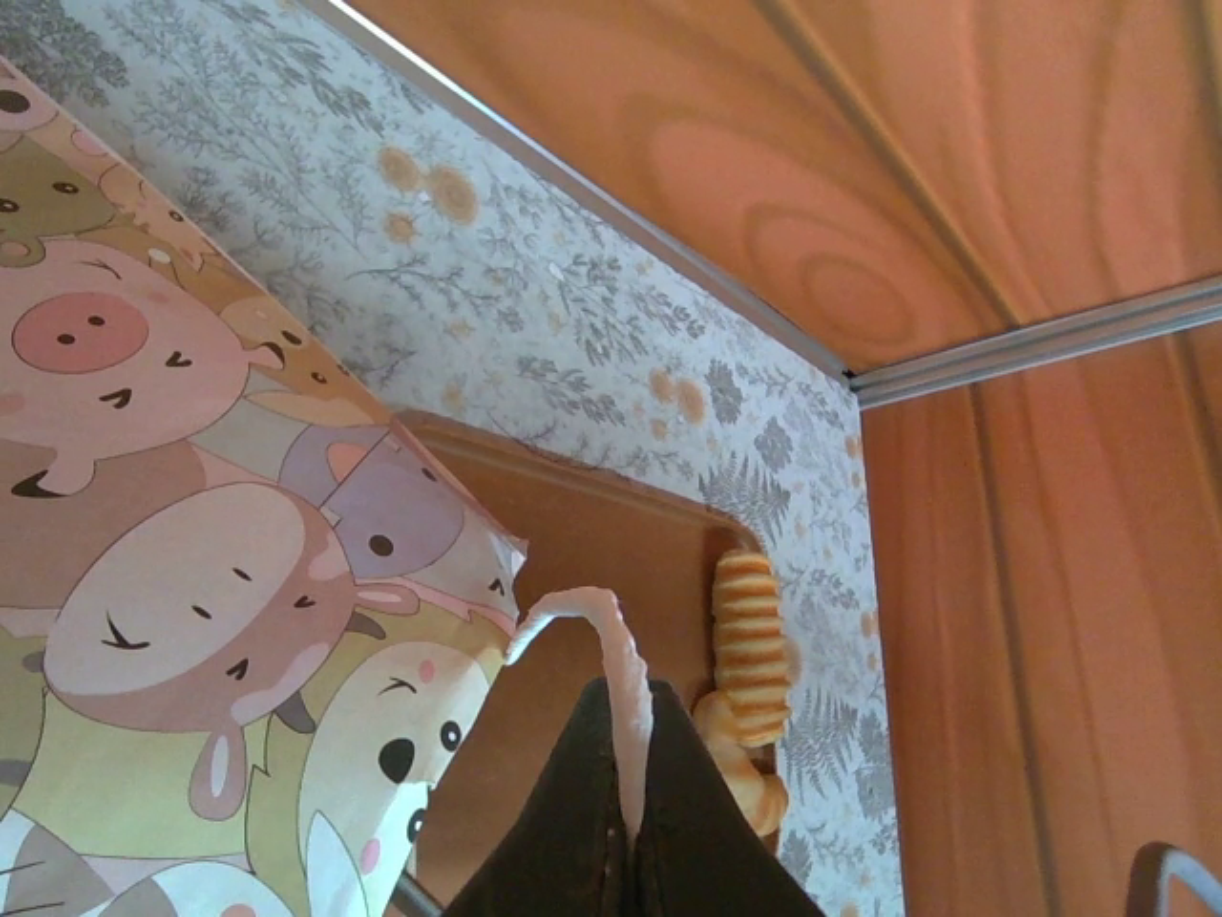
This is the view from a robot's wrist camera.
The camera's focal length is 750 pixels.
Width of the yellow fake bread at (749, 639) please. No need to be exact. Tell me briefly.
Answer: Roughly 55 mm.
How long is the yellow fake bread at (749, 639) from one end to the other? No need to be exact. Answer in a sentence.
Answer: I'd put the yellow fake bread at (749, 639) at 144 mm.
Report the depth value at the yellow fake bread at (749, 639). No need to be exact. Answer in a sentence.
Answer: It's about 560 mm away.
